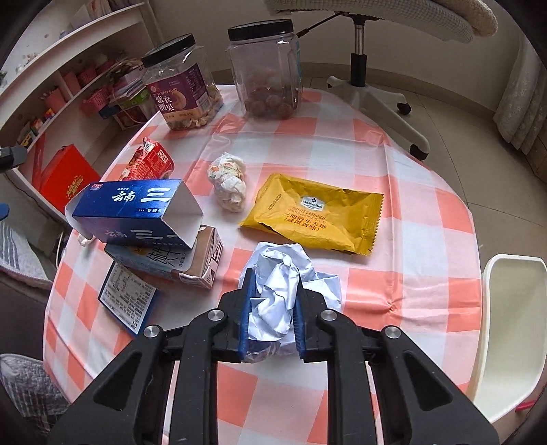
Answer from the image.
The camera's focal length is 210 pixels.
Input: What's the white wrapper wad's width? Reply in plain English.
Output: Width-wise, the white wrapper wad comes in at 1.5 inches.
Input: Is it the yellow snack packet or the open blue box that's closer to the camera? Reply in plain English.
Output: Checking the yellow snack packet against the open blue box, the one with less depth is the open blue box.
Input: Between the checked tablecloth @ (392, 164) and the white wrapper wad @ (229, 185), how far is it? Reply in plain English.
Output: The vector from the white wrapper wad to the checked tablecloth has a length of 7.7 inches.
